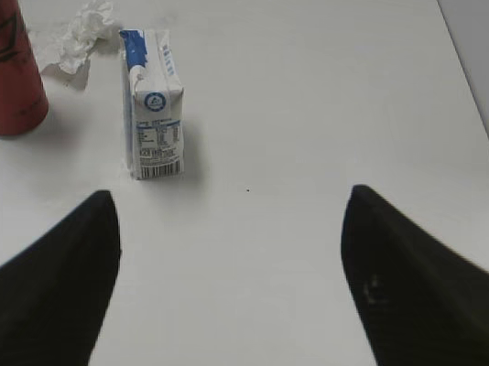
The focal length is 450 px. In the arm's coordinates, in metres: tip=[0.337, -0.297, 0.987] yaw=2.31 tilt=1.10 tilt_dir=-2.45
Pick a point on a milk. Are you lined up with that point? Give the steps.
Milk: at (156, 111)
Where the gripper would land, going straight down: below the picture
Error right in the picture ≈ -0.038 m
Error up in the picture ≈ 0.141 m
Picture right, in the arm's axes = (cos(yaw), sin(yaw)) = (cos(2.31), sin(2.31)) = (-0.674, 0.739)
Picture up, in the arm's axes = (-sin(yaw), cos(yaw)) = (-0.739, -0.674)
Move = error right × picture right + error up × picture up = -0.038 × (-0.674, 0.739) + 0.141 × (-0.739, -0.674) = (-0.079, -0.123) m
New position = tip + move = (0.337, -0.297) + (-0.079, -0.123) = (0.258, -0.420) m
Distance to move = √((-0.079)² + (-0.123)²) = 0.146 m
Lined up (within 0.02 m)? 0.146 ≥ 0.02, so no
